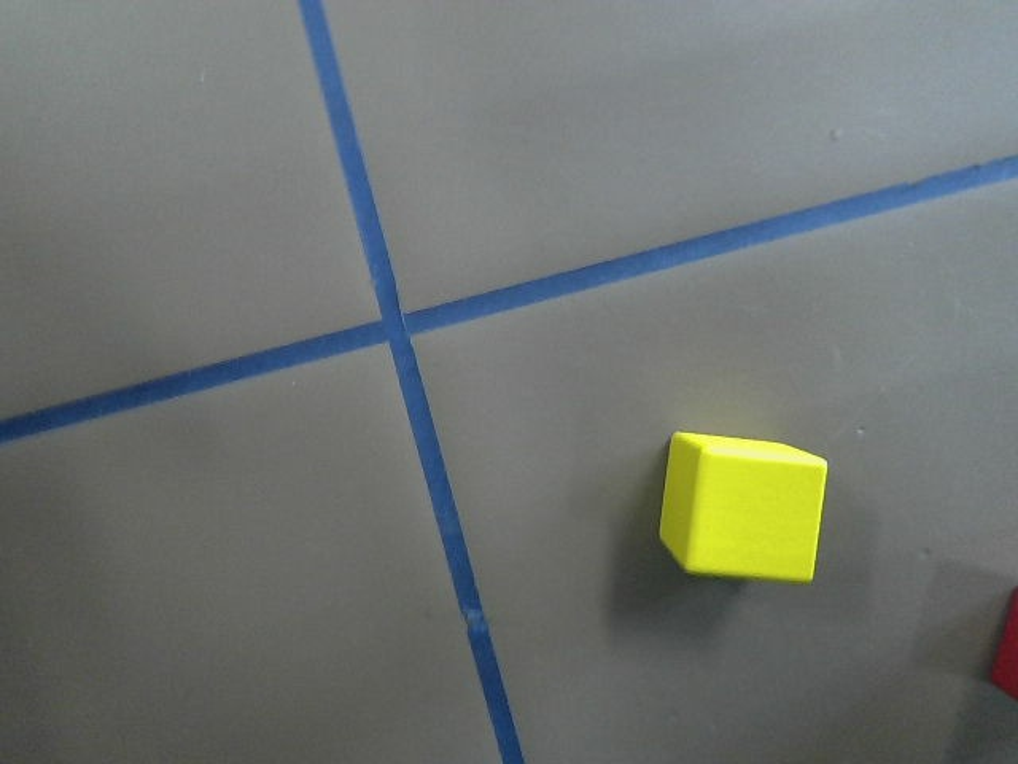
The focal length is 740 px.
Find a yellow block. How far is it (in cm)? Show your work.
Location: (745, 506)
Edges: (663, 500), (821, 517)
Size in pixels = sqrt((821 - 663)^2 + (517 - 500)^2) = 159 px
Real size ≈ 6.4 cm
Depth = focal length * real size / size in pixels = 740 * 6.4 / 159 = 29.8 cm
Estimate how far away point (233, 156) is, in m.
0.316
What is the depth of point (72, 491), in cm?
32.5
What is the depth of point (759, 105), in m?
0.320
